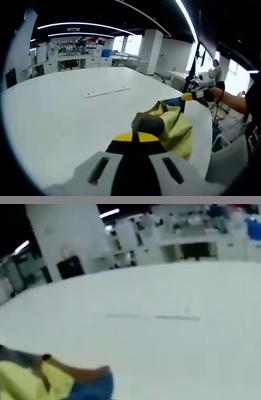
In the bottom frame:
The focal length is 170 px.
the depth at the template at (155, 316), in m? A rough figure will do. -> It's 0.45m away.
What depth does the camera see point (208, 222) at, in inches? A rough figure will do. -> 179in or so.
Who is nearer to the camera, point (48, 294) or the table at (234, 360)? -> That's the table at (234, 360).
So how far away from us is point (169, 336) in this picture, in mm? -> 352mm or so.
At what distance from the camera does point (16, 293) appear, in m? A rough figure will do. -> Point (16, 293) sits about 4.70m away.
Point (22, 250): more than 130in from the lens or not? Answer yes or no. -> Yes.
